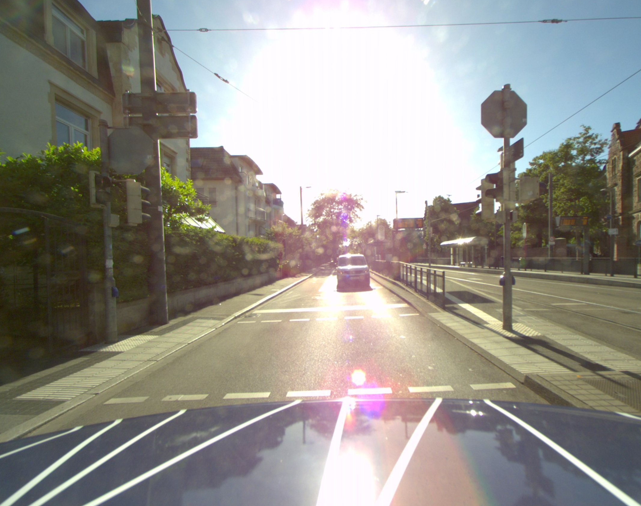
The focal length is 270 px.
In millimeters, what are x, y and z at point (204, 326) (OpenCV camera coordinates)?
(-2860, 1841, 7097)

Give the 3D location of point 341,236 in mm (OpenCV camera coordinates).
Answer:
(5821, -4422, 71932)

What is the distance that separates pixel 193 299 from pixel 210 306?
3.29ft

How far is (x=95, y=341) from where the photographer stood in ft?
17.6

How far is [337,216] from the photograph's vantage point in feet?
206

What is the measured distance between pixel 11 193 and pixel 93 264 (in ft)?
6.52

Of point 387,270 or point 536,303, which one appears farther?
point 387,270

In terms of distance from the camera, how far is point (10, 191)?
18.2 ft

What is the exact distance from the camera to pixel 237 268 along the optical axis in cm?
1187

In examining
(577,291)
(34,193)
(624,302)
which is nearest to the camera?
(34,193)

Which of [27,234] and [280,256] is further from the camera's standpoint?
[280,256]

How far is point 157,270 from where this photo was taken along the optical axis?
6679 mm

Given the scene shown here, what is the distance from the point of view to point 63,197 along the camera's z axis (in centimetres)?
622

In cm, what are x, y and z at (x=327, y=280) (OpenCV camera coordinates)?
(69, 212, 2113)

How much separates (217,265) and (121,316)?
13.4 ft

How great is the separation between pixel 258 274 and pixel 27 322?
9610mm

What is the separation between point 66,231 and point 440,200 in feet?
212

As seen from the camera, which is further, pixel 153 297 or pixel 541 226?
pixel 541 226

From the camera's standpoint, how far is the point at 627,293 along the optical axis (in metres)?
8.74

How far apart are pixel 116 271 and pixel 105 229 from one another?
34.9 inches

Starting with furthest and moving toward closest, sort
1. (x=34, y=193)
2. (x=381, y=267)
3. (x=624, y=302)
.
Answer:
(x=381, y=267) > (x=624, y=302) > (x=34, y=193)

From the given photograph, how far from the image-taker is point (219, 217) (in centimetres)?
2511

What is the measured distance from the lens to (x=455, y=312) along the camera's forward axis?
6937 millimetres
